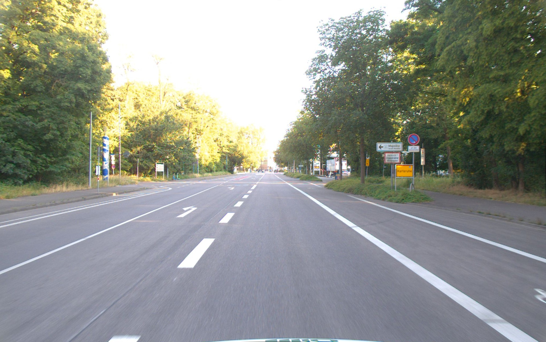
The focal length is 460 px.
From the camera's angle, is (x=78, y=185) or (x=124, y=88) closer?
(x=78, y=185)

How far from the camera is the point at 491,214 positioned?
17048mm

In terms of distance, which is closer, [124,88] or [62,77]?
[62,77]

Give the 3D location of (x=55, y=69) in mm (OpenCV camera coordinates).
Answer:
(-14870, -6306, 30677)

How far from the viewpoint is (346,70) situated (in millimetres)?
30499

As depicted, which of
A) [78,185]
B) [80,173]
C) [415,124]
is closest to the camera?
[78,185]

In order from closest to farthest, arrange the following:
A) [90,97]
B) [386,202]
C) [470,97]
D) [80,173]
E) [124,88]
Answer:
[470,97] < [386,202] < [90,97] < [80,173] < [124,88]

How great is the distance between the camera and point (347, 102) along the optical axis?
1327 inches

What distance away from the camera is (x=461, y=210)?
61.5 feet

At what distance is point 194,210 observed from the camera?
1813 centimetres

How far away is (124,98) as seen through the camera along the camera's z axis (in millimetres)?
78623

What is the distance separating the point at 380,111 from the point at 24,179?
82.4 feet

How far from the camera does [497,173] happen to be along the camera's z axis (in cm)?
2969

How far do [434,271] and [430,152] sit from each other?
5798 cm

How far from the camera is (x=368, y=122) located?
2841 cm

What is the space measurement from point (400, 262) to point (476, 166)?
84.7 ft

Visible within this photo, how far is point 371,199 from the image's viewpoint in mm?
25992

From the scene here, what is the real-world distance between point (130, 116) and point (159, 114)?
9.29 metres

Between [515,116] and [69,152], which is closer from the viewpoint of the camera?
[515,116]

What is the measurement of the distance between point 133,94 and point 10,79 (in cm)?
4836

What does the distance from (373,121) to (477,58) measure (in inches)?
521

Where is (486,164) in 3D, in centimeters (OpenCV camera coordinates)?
(1379, -21, 3020)

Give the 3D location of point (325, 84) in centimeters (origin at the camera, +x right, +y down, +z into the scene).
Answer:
(319, -526, 3040)
